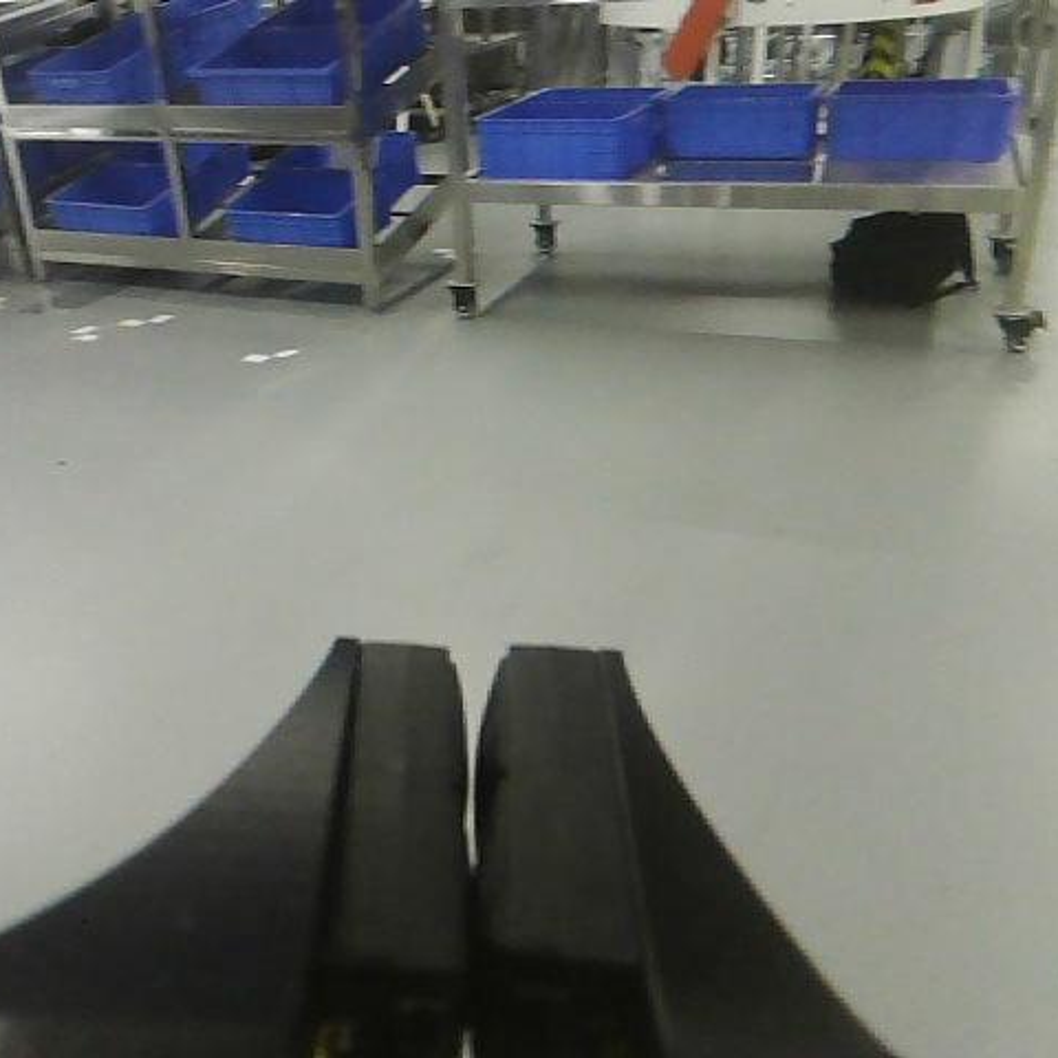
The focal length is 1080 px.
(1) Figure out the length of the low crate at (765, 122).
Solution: 1.3 feet
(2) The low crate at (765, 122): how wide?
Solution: 0.6 feet
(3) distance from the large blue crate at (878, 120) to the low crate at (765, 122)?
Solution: 0.9 feet
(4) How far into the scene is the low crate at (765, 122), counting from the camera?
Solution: 9.4 feet
